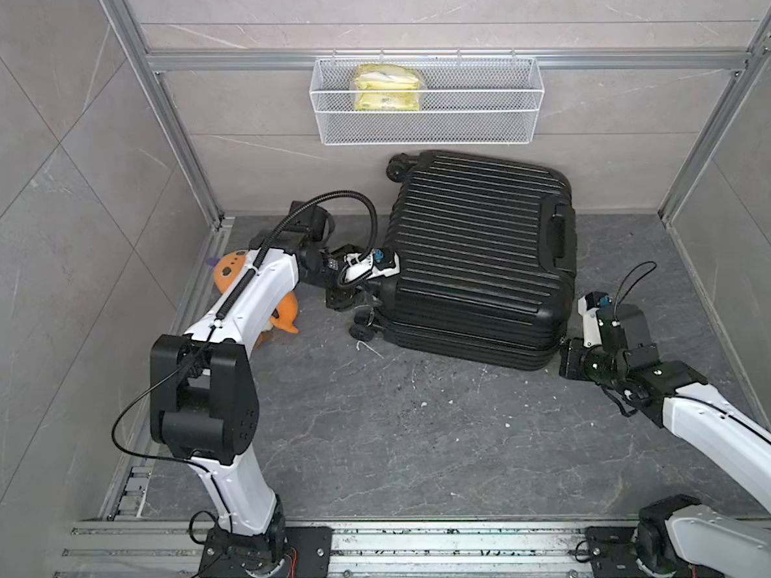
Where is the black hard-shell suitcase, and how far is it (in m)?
(482, 252), 0.886 m
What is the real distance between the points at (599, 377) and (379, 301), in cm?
38.4
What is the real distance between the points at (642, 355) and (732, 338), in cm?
56.0
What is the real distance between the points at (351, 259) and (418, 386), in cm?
32.3
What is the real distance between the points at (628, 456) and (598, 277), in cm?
40.0
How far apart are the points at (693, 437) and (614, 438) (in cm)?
33.8
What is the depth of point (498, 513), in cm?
79.4
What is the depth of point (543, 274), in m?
0.849
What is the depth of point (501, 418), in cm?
89.7
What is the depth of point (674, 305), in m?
1.059
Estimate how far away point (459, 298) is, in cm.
82.2
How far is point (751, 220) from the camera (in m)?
0.988
